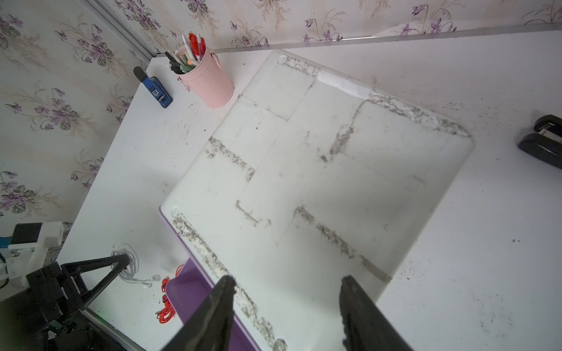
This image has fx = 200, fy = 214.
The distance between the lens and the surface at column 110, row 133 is 67 cm.
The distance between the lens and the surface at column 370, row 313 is 7 cm.
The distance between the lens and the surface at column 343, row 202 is 13 cm.
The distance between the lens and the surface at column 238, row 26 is 54 cm.
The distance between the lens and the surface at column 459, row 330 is 26 cm.
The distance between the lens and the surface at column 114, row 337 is 42 cm.
